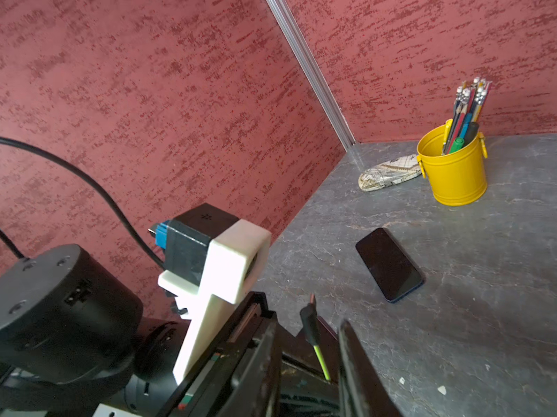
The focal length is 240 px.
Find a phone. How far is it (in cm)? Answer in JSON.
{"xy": [394, 272], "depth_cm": 41.9}
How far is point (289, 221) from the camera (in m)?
0.797
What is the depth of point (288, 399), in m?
0.124
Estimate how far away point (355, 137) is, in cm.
85.6
